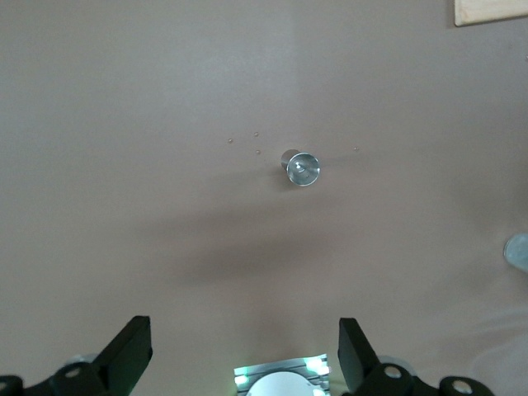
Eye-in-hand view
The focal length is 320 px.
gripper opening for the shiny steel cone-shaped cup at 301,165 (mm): 58
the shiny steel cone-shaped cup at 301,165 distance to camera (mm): 564
